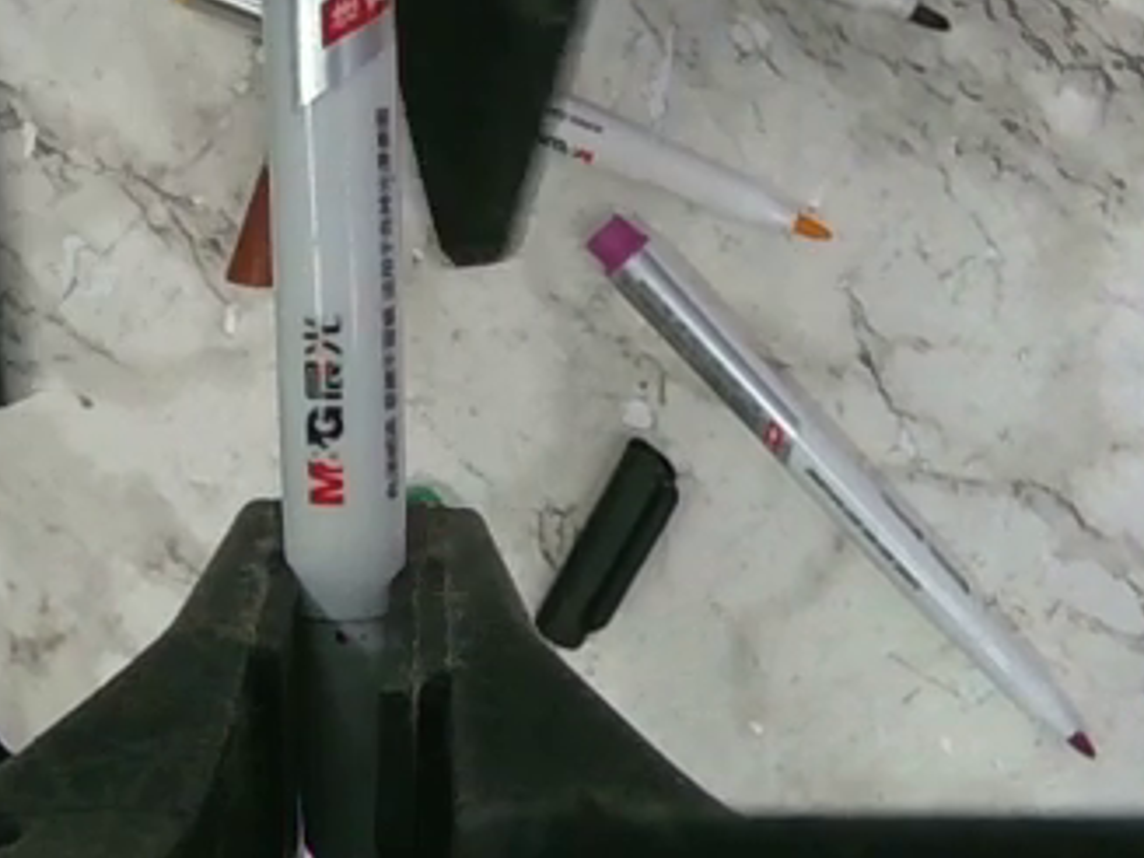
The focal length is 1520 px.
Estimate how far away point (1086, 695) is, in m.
0.286
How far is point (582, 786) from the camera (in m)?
0.080
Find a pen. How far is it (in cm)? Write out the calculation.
Pixel: (638, 260)
Edges: (603, 225), (1091, 756)
Apparent size = √((1091 - 603)² + (756 - 225)²) = 721 px
Physical size ≈ 13.5 cm
Depth = focal length × physical size / apparent size = 1520 × 13.5 / 721 = 28.5 cm
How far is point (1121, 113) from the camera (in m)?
0.270
